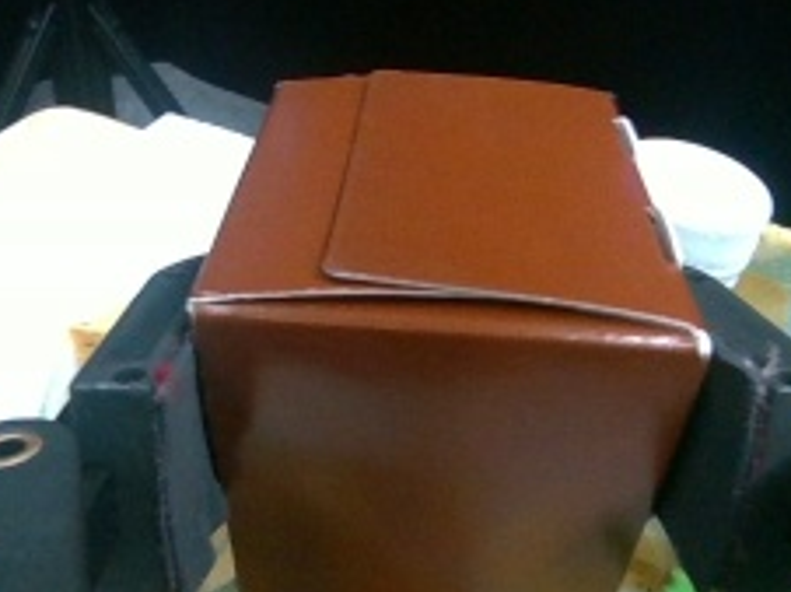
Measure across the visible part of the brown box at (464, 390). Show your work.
Actual size ≈ 5.1 cm
Edge pixels: (204, 390), (694, 390)
Size in the image = 694 − 204 = 490 px
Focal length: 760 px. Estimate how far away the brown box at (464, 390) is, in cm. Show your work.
Distance = focal length × actual size / size in the image = 760 × 5.1 / 490 = 7.9 cm
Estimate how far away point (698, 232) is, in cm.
13.3
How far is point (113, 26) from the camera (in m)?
1.310
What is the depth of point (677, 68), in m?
1.008
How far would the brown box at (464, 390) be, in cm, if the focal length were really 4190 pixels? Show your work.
Distance = focal length × actual size / size in the image = 4190 × 5.1 / 490 = 43.6 cm
